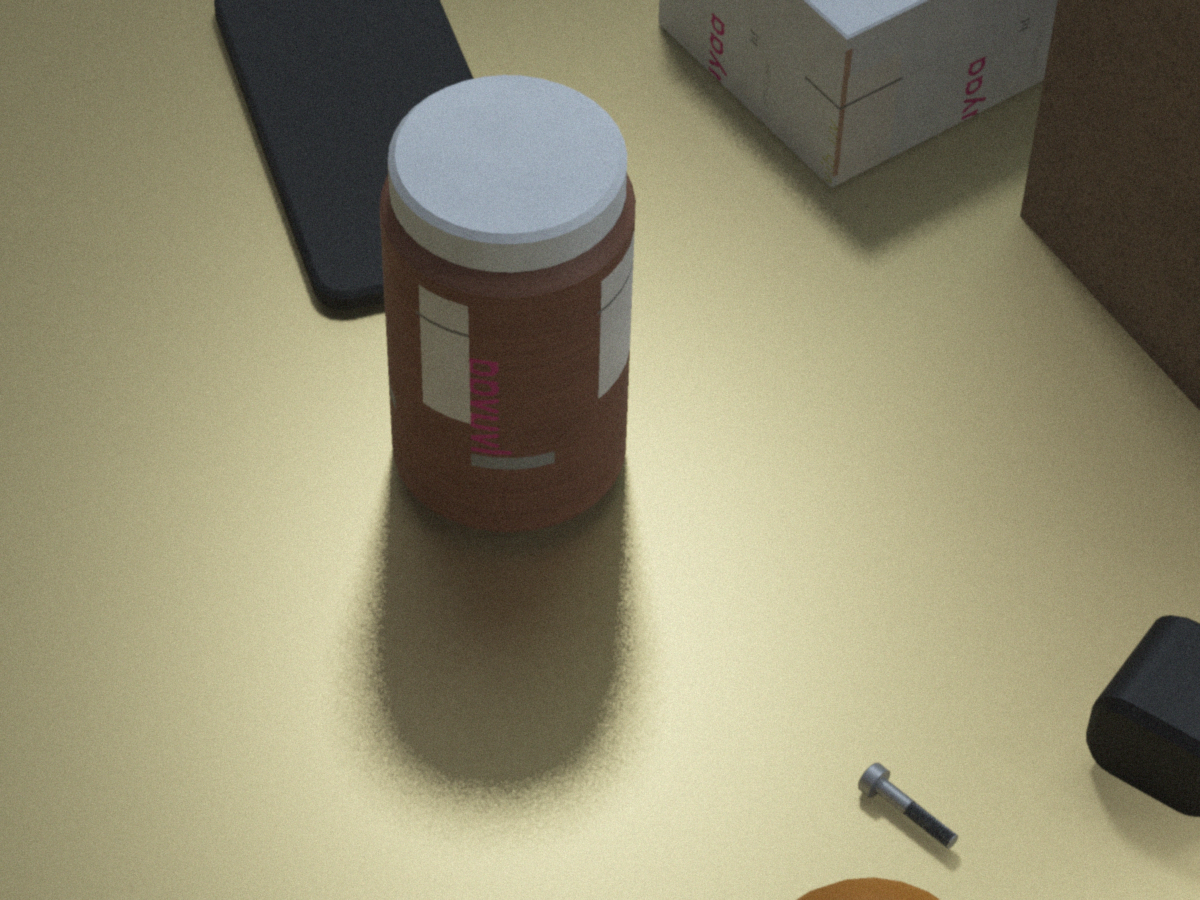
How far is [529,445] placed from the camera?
0.894 meters

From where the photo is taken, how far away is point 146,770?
34.38 inches

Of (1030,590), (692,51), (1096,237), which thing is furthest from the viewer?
(692,51)

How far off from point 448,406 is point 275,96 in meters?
0.197

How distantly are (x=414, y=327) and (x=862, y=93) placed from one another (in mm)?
205

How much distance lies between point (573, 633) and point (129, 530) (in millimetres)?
138

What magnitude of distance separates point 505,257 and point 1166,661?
21.5 centimetres

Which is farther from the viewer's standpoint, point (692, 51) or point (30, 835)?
point (692, 51)

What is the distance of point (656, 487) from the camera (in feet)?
3.094

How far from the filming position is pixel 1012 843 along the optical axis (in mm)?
863

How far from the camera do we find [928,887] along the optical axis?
0.853 meters

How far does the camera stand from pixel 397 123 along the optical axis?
1031 mm

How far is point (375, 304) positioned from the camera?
3.240 feet

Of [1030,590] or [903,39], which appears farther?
[903,39]

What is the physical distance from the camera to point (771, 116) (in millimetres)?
1038

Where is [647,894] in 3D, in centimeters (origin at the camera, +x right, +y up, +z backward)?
(1.3, -12.2, -85.0)

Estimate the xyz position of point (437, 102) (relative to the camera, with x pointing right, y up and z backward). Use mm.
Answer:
(-45, 97, -865)
